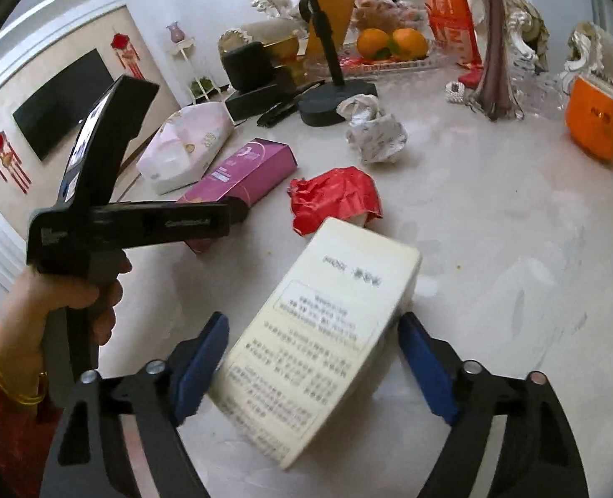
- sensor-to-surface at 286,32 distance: 1143mm
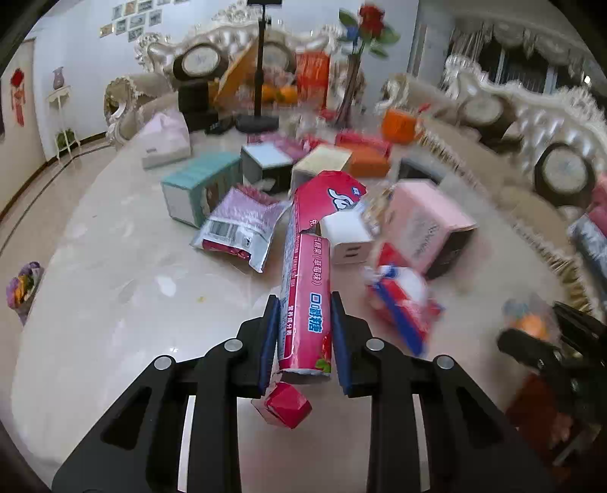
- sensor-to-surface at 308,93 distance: 629mm
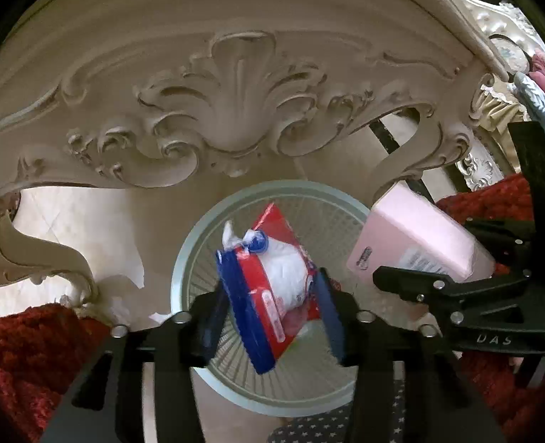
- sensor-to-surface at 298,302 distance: 102mm
